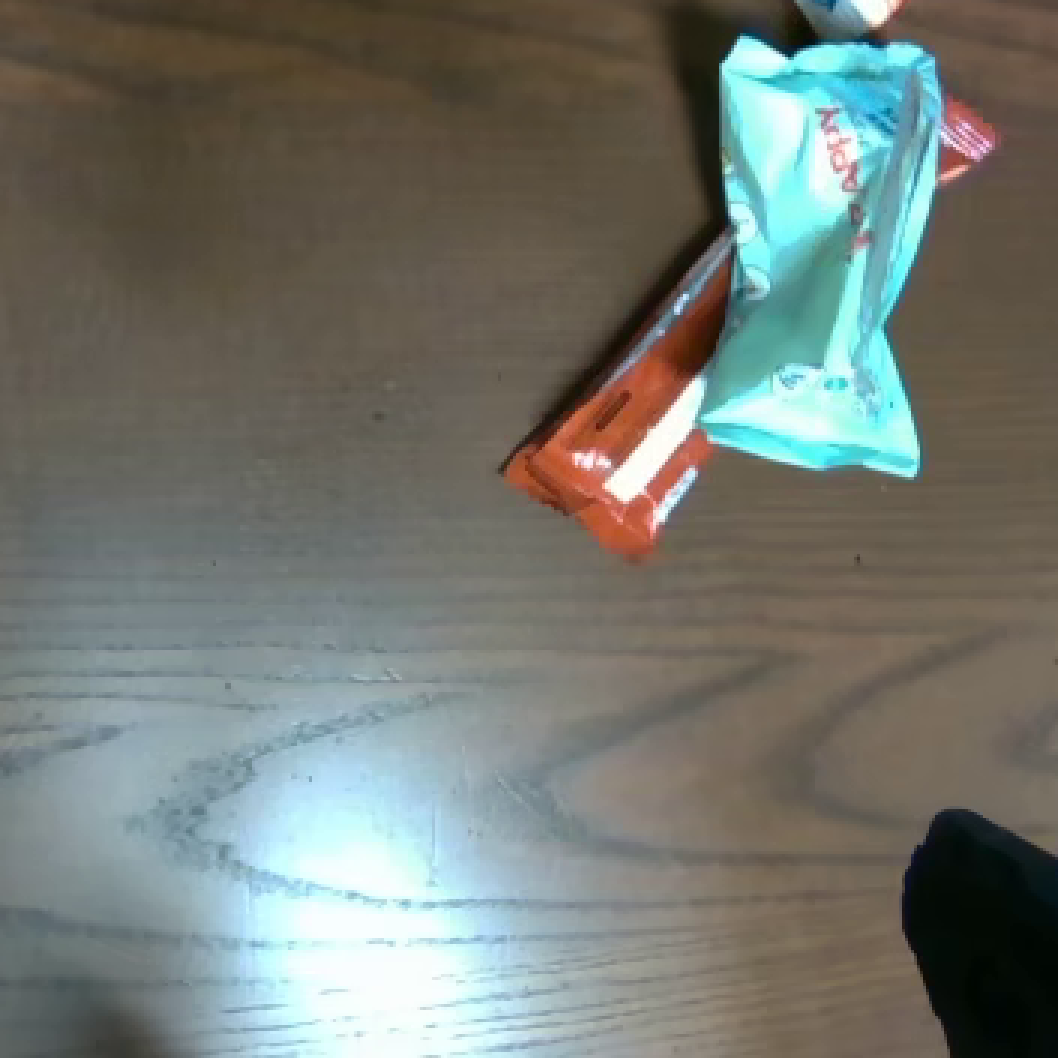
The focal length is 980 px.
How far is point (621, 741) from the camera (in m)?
0.33
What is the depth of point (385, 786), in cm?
31.1
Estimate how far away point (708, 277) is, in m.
0.29
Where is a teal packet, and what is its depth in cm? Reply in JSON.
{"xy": [834, 112], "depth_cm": 26.4}
